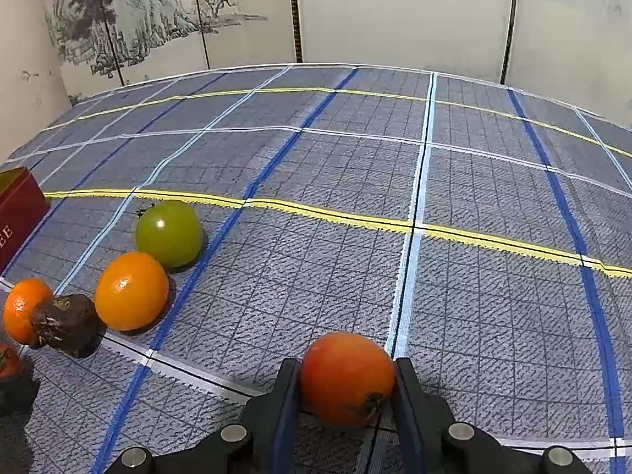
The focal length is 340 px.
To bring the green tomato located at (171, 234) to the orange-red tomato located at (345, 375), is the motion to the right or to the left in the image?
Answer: Right.
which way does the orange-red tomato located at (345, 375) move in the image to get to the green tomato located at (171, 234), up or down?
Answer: Up.
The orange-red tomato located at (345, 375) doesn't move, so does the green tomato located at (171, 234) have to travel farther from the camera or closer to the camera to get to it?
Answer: Closer.
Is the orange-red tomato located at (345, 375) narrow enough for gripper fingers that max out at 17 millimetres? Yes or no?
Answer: No.
